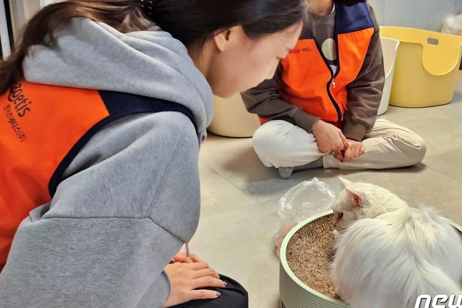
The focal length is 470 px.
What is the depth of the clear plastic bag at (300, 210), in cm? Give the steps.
Opposite edges: (274, 246), (334, 193)
Physical size: about 25.1 cm
Size in the image = sqrt((334 - 274)^2 + (246 - 193)^2) = 80 px
Distance = focal length * physical size / size in the image = 470 * 25.1 / 80 = 147.5 cm
